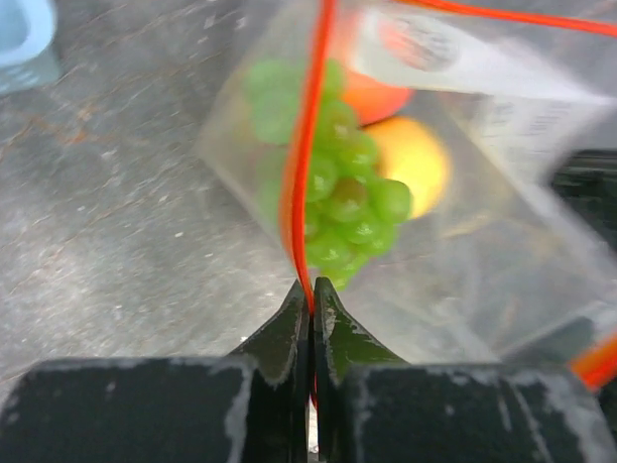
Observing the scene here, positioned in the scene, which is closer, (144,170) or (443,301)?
(144,170)

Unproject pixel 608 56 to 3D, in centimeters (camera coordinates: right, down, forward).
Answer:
(32.6, -19.0, 41.6)

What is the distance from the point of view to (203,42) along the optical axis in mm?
269

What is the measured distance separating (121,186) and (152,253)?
5.0 cm

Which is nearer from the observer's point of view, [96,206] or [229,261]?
[96,206]

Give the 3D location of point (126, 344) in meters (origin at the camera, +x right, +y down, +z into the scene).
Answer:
(-0.128, 0.079, 0.277)

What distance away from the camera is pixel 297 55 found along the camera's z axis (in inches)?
11.44

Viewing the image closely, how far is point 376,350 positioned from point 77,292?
24.6 centimetres

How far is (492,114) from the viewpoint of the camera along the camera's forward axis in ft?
1.195

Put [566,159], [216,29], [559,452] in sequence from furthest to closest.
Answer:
[216,29] > [566,159] > [559,452]

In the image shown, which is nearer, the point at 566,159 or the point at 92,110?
the point at 566,159

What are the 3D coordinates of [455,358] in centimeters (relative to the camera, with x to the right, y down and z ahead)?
(14.9, 12.9, 39.3)

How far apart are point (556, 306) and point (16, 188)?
1.684 feet

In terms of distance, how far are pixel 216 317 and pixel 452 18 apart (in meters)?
0.317

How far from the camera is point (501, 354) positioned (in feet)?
1.367

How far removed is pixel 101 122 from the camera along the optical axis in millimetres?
254

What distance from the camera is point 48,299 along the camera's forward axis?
256 mm

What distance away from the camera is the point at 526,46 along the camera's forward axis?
0.373 meters

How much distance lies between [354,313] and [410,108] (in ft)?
0.600

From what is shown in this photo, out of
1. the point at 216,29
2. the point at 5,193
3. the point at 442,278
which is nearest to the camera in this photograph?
the point at 5,193

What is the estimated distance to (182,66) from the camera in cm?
26.6

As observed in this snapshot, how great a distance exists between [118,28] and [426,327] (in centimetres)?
34.4

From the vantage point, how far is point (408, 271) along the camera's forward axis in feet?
1.171
